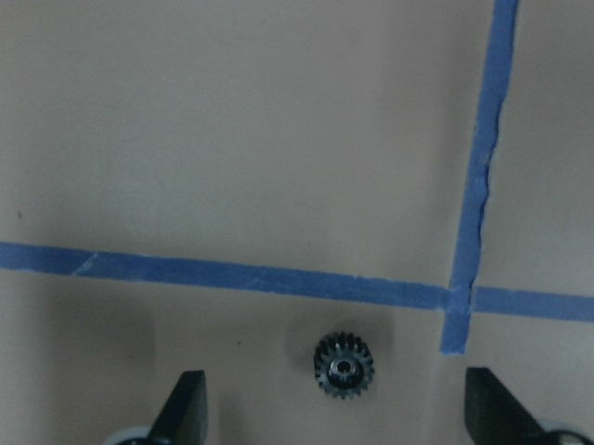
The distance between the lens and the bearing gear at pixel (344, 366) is 16 centimetres.
